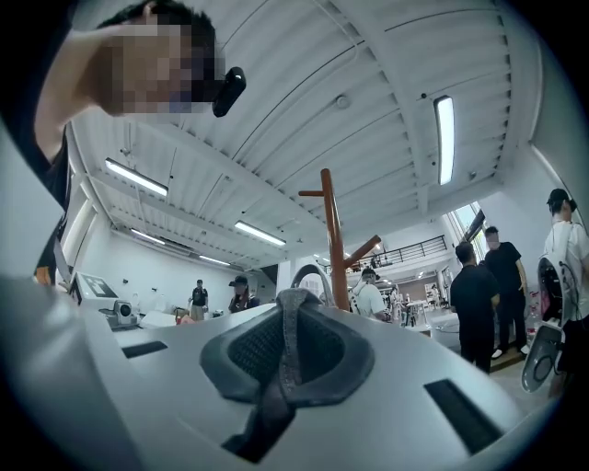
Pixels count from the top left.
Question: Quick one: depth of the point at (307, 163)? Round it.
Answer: 172 cm

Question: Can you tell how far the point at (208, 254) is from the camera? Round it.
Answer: 435 cm

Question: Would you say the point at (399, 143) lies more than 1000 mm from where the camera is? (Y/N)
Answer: Y

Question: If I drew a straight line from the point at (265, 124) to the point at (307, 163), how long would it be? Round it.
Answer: 71 cm

